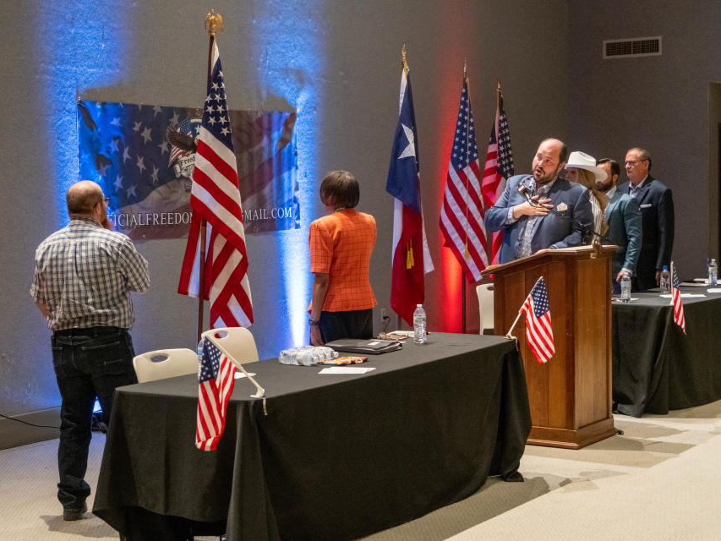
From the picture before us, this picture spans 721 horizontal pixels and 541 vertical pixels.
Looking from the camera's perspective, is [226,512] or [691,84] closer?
[226,512]

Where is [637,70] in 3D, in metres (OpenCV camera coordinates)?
(3.19, -2.30, 11.20)

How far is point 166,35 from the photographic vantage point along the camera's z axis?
6749mm

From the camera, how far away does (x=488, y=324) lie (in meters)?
7.06

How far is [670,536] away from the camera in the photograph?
13.4 feet

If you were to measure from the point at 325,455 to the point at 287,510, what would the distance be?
27 cm

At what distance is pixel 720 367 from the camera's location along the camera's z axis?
706cm

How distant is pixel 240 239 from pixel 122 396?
6.46ft

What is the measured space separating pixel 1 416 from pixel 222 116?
2276 mm

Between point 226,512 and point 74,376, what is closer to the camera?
point 226,512

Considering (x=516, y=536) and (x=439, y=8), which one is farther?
(x=439, y=8)

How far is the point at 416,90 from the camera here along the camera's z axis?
9.13 metres

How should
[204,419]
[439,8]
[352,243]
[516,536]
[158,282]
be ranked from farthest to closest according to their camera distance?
[439,8] → [158,282] → [352,243] → [516,536] → [204,419]

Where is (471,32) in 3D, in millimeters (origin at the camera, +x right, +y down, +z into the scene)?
(1121, -2408, 9873)

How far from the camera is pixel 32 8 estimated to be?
5.96 meters

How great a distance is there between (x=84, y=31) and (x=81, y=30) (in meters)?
0.02

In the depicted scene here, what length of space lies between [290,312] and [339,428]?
12.9ft

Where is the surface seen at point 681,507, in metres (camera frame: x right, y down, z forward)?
(1.47, 1.09, 4.47)

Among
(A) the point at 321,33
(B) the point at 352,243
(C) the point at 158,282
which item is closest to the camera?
(B) the point at 352,243

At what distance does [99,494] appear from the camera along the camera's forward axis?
3.58m

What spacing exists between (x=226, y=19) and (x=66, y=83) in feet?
4.86

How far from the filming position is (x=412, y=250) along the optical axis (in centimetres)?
723

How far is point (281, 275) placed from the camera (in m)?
7.61
